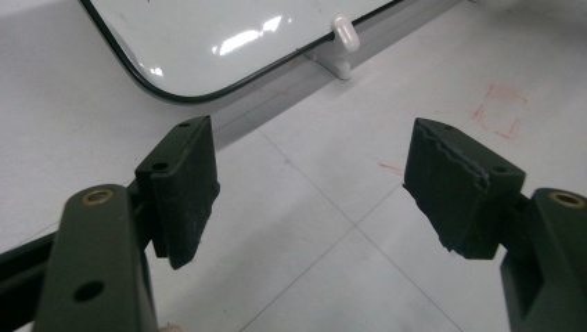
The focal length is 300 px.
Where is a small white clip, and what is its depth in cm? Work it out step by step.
Pixel: (328, 53)
Endpoints: (327, 67), (353, 27)
Apparent size = sqrt((353 - 327)^2 + (67 - 27)^2) = 48 px
Physical size ≈ 3.2 cm
Distance from the camera = focal length * physical size / apparent size = 300 * 3.2 / 48 = 20.0 cm
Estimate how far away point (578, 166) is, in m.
0.179
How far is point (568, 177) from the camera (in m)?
0.174
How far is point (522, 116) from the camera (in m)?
0.199
